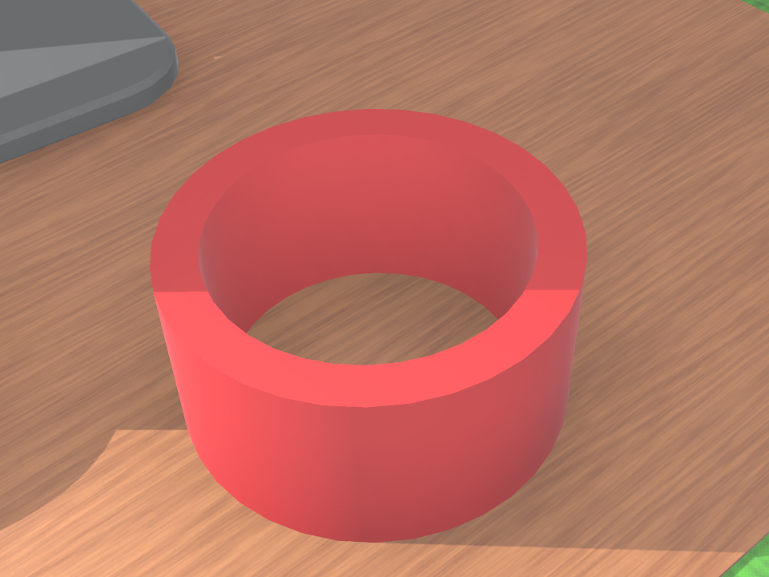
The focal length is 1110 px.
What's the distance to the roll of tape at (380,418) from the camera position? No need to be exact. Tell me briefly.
Around 217mm.
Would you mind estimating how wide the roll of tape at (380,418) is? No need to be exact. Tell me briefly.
Probably around 92mm.
